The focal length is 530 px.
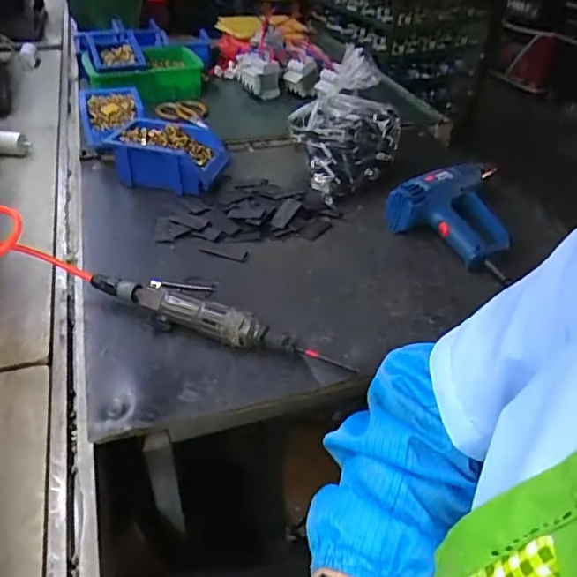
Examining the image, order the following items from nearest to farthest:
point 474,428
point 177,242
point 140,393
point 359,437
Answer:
1. point 474,428
2. point 359,437
3. point 140,393
4. point 177,242

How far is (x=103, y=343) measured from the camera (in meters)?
0.607

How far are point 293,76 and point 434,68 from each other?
135.0 cm

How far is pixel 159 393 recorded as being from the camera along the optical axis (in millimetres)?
554

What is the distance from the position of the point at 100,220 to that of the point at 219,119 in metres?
0.470

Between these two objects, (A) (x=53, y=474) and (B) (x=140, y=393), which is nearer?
(A) (x=53, y=474)

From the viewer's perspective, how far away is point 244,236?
788mm

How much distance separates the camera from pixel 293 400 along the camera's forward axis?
573 millimetres

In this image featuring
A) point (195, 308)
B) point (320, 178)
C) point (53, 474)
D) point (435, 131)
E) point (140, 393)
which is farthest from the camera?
point (435, 131)

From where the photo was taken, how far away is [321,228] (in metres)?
0.824

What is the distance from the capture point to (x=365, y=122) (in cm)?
88.3

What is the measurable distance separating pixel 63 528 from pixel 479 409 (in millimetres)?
362

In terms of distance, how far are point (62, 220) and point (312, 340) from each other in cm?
45.5

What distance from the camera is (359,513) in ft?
1.026

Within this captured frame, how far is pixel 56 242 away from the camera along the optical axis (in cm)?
79.2

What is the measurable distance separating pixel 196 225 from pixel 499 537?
25.34 inches

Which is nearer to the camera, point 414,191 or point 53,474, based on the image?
point 53,474

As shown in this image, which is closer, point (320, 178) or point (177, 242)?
point (177, 242)

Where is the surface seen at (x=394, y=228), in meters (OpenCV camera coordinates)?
(0.161, -0.090, 0.804)

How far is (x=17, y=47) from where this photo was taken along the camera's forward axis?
143.9cm

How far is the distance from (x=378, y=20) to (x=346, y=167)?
61.58 inches

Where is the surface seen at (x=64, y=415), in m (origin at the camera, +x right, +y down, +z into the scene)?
(-0.230, 0.131, 0.545)

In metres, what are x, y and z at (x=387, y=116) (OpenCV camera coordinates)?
(0.164, -0.285, 0.876)
